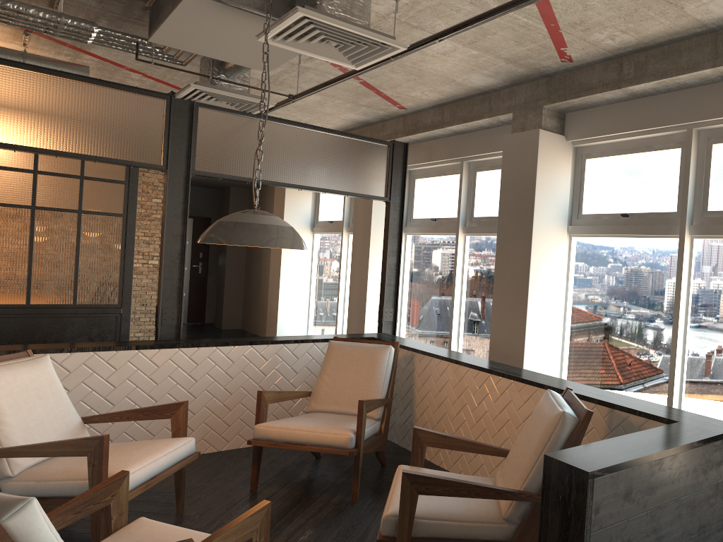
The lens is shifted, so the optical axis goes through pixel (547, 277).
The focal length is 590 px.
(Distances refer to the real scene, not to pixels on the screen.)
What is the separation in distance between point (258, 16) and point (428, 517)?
2.87m

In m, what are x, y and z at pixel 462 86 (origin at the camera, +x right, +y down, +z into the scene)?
(-0.77, -1.69, 5.21)

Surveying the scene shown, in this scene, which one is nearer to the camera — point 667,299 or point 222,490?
point 222,490

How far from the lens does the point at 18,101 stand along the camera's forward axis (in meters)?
4.10

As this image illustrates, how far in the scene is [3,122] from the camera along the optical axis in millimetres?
4056

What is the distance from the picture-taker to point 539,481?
268cm

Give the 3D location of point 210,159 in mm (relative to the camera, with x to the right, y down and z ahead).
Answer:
(-2842, -990, 4936)

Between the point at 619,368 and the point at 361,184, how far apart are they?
3.17 m

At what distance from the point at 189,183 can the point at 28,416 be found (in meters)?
2.39

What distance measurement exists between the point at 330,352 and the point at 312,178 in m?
1.98

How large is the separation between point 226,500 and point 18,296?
3.09m

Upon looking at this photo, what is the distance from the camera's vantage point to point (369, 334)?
5356 millimetres

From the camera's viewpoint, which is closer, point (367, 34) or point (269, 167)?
point (367, 34)

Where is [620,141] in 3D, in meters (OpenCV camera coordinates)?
(0.59, -1.10, 4.77)

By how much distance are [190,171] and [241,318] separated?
7.10 meters

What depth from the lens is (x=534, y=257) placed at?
15.8ft

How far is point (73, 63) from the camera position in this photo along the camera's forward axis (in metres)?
4.85

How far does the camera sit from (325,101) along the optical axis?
238 inches

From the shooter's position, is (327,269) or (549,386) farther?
(327,269)

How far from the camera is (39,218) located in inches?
197

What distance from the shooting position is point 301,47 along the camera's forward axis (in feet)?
11.1

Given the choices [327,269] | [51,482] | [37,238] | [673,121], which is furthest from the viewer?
[327,269]

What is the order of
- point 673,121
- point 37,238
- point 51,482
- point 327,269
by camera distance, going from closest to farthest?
1. point 51,482
2. point 673,121
3. point 37,238
4. point 327,269
